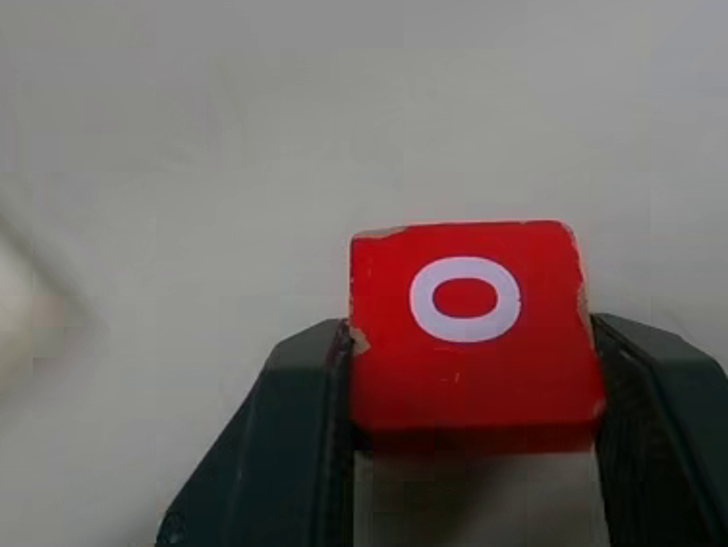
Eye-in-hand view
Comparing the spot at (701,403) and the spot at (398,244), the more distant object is the spot at (398,244).
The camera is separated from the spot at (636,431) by 0.075 m.
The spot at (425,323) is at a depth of 0.092 m.
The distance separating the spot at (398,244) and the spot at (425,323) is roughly 0.013 m.
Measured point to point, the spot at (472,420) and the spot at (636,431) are 0.018 m apart.
